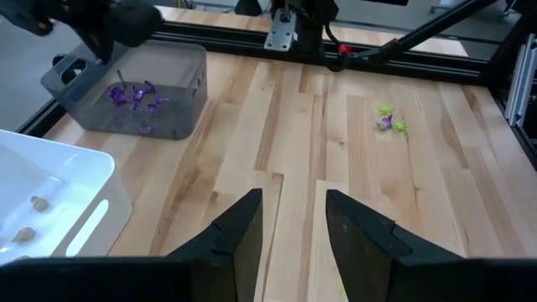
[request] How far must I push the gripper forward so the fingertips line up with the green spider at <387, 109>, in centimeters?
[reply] Roughly 36.6 cm.
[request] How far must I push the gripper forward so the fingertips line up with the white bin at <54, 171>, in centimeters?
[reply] Roughly 20.2 cm.
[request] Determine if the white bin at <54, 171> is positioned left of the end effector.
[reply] Yes.
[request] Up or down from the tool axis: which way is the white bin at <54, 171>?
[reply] Down.
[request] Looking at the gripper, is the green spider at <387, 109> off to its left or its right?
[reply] Right.
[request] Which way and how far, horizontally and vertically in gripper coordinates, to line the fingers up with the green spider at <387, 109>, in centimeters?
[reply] Right 18.7 cm; down 3.2 cm.
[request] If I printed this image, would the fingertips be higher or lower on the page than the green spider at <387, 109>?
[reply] Lower.
